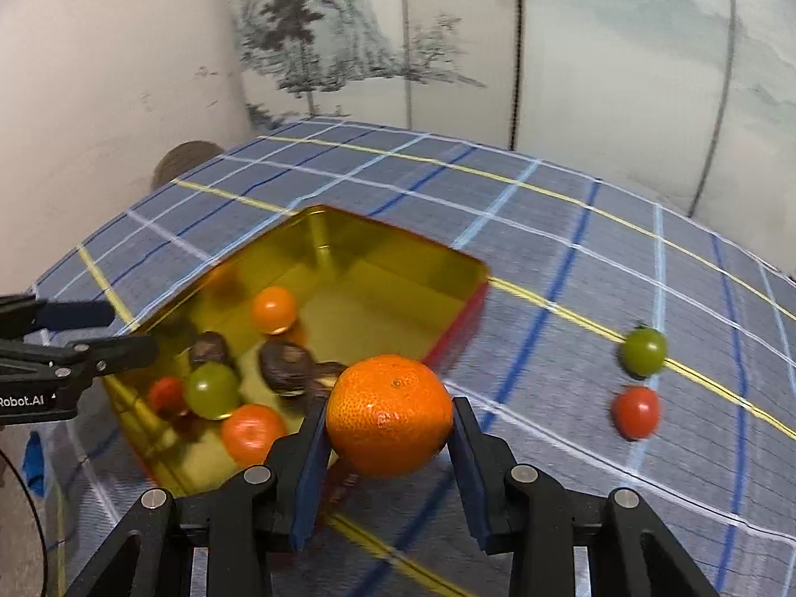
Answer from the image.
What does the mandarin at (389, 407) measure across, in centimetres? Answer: About 3.8 cm.
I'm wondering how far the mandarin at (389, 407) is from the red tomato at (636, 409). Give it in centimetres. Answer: About 17.1 cm.
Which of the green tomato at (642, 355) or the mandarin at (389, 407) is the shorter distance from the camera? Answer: The mandarin.
